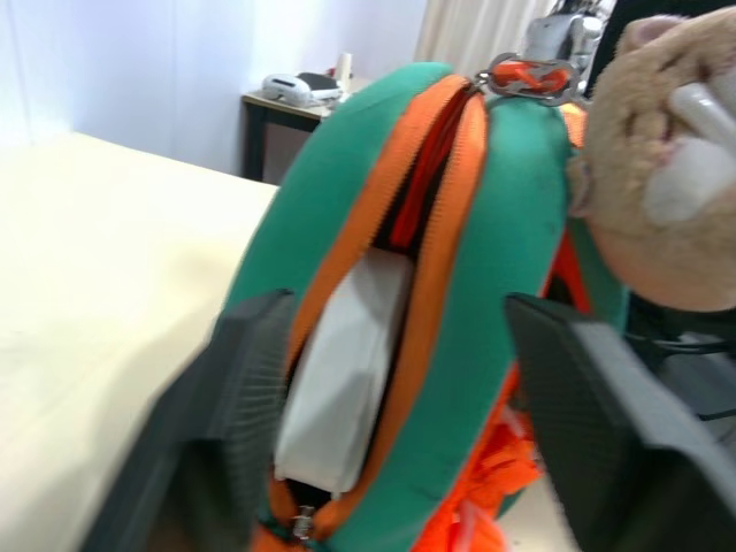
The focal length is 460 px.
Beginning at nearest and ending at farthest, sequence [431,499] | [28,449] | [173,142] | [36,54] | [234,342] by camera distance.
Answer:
[234,342], [431,499], [28,449], [36,54], [173,142]

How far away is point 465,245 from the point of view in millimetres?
127

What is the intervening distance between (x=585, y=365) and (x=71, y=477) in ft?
0.905

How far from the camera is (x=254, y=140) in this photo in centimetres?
101.4

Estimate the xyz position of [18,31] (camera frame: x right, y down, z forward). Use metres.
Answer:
(-0.413, -0.292, 0.531)

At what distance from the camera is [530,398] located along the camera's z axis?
0.287 ft

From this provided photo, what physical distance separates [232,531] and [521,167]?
116 mm

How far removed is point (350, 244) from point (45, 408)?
0.252 metres

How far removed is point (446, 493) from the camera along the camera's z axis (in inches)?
5.10

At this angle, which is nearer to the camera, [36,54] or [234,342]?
[234,342]

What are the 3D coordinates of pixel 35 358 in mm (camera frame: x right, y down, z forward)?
(-223, 54, 300)

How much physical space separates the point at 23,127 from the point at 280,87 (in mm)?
548

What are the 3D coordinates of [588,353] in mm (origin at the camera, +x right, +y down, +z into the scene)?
(34, 12, 70)

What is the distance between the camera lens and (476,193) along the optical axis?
130 mm

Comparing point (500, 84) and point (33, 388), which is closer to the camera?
point (500, 84)

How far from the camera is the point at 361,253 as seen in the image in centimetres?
13.5

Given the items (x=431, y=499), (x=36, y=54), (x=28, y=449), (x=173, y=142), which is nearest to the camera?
(x=431, y=499)

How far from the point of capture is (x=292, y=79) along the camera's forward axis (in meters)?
1.013

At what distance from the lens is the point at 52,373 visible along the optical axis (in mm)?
294

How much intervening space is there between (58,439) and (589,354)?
295 mm

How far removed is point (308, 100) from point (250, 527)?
41.73 inches

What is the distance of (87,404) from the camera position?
11.02 inches

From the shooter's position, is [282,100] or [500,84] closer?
[500,84]
